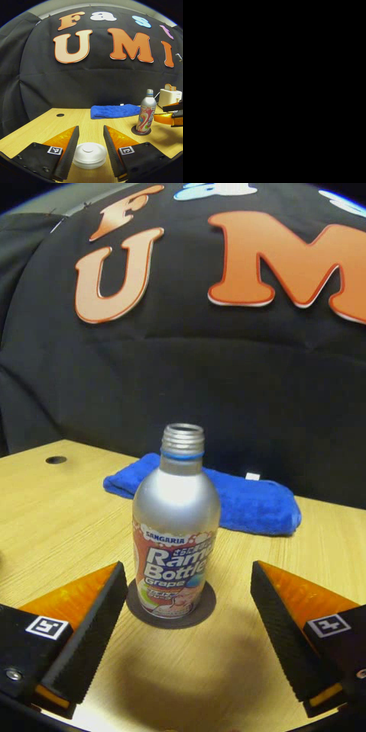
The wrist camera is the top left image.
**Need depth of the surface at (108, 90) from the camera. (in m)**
The surface at (108, 90) sits about 0.581 m away.

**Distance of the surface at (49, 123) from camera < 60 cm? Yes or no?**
Yes

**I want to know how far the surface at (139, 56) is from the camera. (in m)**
About 0.462 m from the camera.

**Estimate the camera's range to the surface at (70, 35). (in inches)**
The camera is 18.9 in from the surface at (70, 35).

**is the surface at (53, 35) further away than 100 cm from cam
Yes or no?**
No

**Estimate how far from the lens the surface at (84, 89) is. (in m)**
Depth: 0.597 m.

